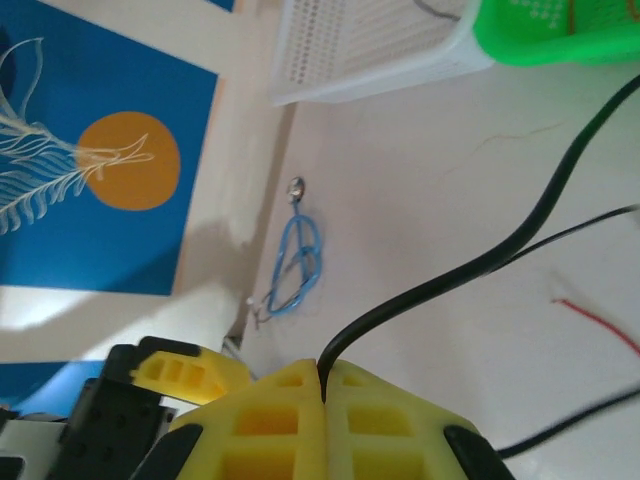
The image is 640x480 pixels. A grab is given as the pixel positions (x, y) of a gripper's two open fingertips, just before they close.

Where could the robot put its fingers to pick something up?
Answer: [[297, 262], [321, 219]]

